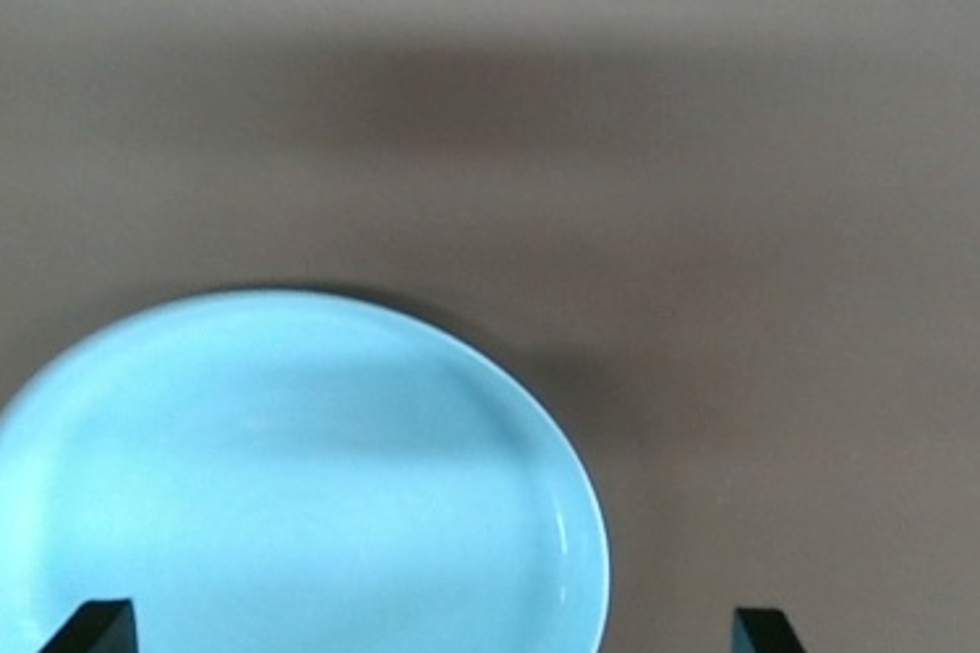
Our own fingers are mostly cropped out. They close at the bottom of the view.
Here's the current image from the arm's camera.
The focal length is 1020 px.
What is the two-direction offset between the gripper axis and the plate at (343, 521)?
0.039 m left, then 0.035 m down

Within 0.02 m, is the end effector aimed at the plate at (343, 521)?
no

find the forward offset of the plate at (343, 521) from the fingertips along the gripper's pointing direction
0.142 m

